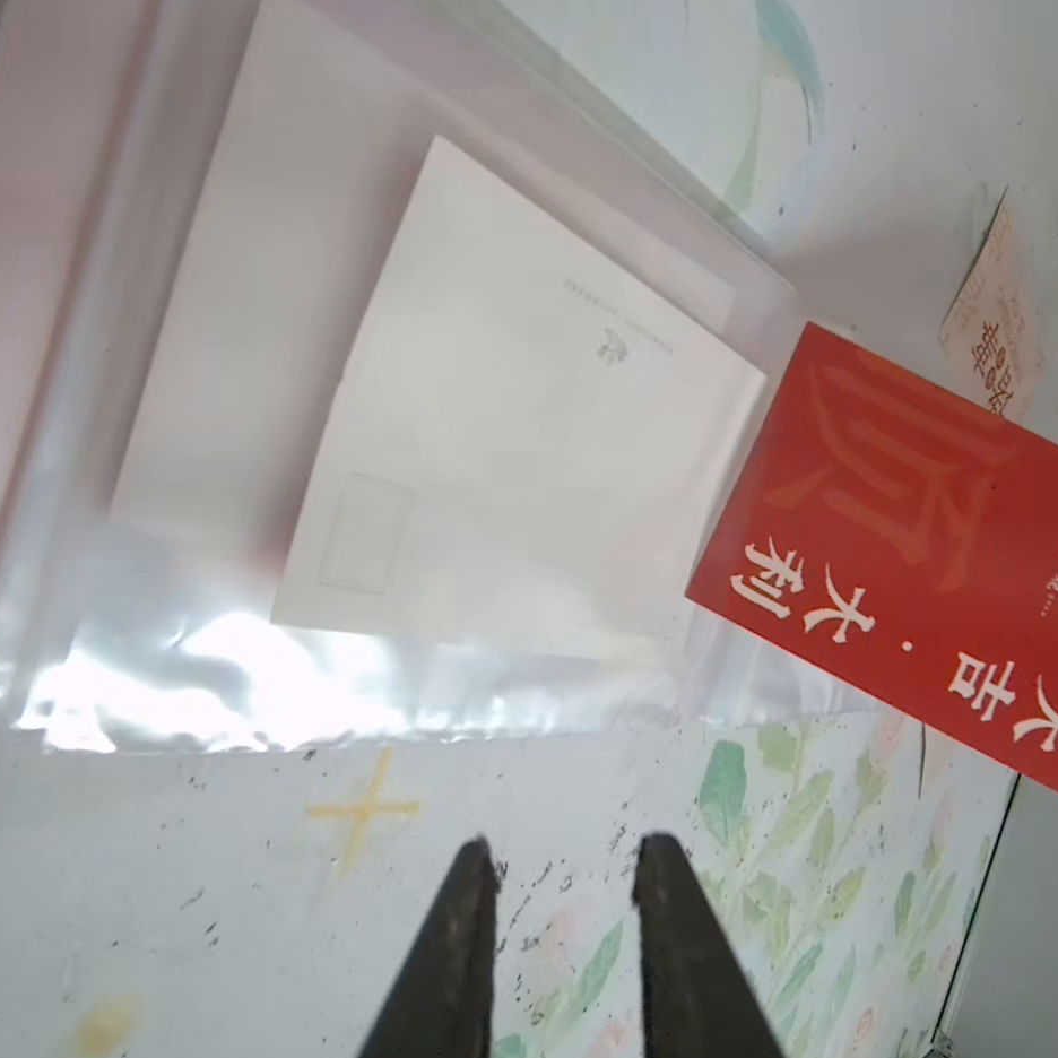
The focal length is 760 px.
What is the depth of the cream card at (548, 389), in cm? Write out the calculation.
Actual span ≈ 9.8 cm
Endpoints: (470, 644), (592, 247)
Span in pixels = √((592 - 470)² + (644 - 247)²) = 415 px
Depth = focal length · actual span / span in pixels = 760 · 9.8 / 415 = 17.9 cm
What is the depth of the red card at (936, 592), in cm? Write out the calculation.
Actual span ≈ 9.2 cm
Endpoints: (883, 699), (1019, 426)
Span in pixels = √((1019 - 883)² + (699 - 426)²) = 305 px
Depth = focal length · actual span / span in pixels = 760 · 9.2 / 305 = 22.9 cm
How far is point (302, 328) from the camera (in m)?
0.150
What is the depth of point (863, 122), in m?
0.289
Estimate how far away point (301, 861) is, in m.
0.182
